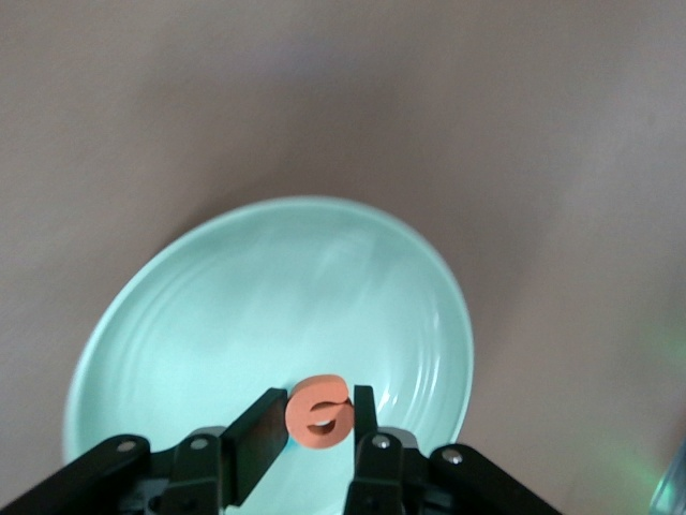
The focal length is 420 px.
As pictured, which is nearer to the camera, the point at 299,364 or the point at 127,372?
the point at 127,372

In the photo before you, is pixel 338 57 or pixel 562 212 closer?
pixel 338 57

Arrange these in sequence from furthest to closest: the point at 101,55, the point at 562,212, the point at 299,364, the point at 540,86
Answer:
the point at 562,212 → the point at 540,86 → the point at 299,364 → the point at 101,55

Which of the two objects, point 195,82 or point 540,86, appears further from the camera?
point 540,86

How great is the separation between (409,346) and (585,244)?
0.506 ft

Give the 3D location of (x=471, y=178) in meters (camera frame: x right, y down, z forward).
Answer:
(0.074, -0.048, 0.245)

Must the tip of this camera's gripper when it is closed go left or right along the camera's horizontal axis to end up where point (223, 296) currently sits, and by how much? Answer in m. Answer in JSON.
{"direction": "left", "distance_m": 0.047}

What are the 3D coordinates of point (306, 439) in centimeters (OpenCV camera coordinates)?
(-1.4, 6.5, 15.0)

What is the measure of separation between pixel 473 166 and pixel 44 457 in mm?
262

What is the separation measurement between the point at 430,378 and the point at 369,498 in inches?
6.51

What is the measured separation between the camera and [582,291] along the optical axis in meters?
0.30

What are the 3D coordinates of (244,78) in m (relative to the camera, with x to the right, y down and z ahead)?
(-0.046, -0.082, 0.189)

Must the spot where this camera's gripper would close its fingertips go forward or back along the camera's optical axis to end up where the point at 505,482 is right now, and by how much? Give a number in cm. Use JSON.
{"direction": "back", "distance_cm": 6.5}

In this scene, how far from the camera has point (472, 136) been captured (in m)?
0.24

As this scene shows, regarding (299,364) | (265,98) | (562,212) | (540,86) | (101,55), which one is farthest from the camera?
(562,212)

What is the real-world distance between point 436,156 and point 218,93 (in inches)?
4.72

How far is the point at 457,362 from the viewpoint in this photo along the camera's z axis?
240mm

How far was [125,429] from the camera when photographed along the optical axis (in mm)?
185

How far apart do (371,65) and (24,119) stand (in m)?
0.15

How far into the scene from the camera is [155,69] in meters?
0.17

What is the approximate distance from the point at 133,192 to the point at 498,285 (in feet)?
0.71

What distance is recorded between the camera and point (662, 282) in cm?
33.2

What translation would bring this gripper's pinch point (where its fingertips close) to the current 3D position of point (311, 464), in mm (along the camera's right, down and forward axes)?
(-8, 55, 67)

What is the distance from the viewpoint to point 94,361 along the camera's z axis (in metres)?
0.17

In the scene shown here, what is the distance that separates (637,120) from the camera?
0.944 feet

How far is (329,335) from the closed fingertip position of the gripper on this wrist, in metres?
0.06

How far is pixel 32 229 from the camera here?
0.554 ft
